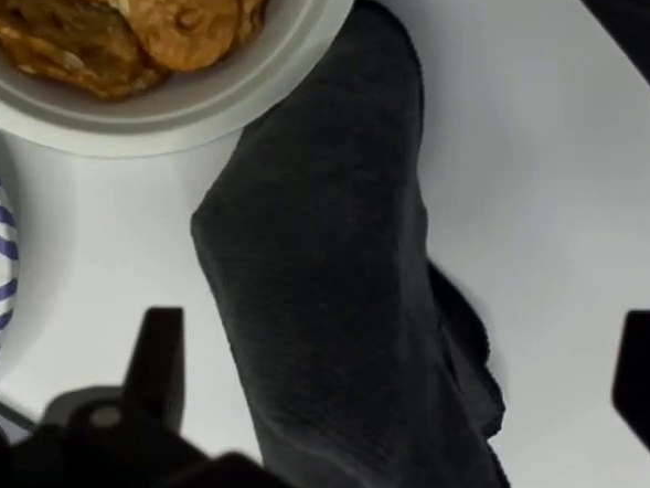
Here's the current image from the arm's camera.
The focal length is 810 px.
Seen from the camera, of the surface at x=233, y=467 and the surface at x=245, y=211 the further one is the surface at x=245, y=211.
Measured in 3D, the distance from the surface at x=245, y=211 to the surface at x=588, y=232 is 189 millimetres.
The camera is separated from the dark towel at x=321, y=287 by 199 millimetres.
In this photo, of the surface at x=166, y=475 and the surface at x=296, y=219, the more distant one is the surface at x=296, y=219.
From the lens, the surface at x=600, y=437 is about 371 millimetres away.
The range from the camera to the surface at x=588, y=232 is 349 millimetres.
Straight-line distance, the dark towel at x=321, y=287 to the surface at x=233, y=467: 106 millimetres.
The distance from the surface at x=166, y=475 to the surface at x=600, y=437 is 315 millimetres.
